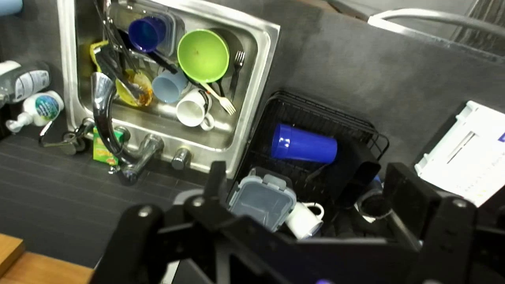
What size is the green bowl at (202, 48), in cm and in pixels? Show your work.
True span ~ 14.0 cm
Opposite edges: (203, 29), (203, 81)
Span in pixels = 81 - 29 = 52 px
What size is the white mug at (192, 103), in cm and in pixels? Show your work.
True span ~ 10.5 cm
Opposite edges: (191, 90), (196, 126)
Span in pixels = sqrt((196 - 191)**2 + (126 - 90)**2) = 36 px
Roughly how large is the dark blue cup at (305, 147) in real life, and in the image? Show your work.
True span ~ 17.6 cm
Opposite edges: (272, 139), (336, 155)
Span in pixels = sqrt((336 - 272)**2 + (155 - 139)**2) = 66 px
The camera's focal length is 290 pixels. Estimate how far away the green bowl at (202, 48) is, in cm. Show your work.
Depth = focal length * true span / span in pixels = 290 * 14.0 / 52 = 78.1 cm
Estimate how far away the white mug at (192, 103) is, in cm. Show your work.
Depth = focal length * true span / span in pixels = 290 * 10.5 / 36 = 84.6 cm
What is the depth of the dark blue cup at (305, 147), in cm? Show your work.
Depth = focal length * true span / span in pixels = 290 * 17.6 / 66 = 77.3 cm
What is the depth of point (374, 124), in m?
0.79
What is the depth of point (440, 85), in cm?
71.8
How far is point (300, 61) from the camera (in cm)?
71.8
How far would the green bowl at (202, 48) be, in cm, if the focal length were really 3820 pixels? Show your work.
Depth = focal length * true span / span in pixels = 3820 * 14.0 / 52 = 1028.5 cm
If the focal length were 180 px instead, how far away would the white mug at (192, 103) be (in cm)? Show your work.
Depth = focal length * true span / span in pixels = 180 * 10.5 / 36 = 52.5 cm
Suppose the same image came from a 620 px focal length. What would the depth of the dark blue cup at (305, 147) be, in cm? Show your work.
Depth = focal length * true span / span in pixels = 620 * 17.6 / 66 = 165.3 cm
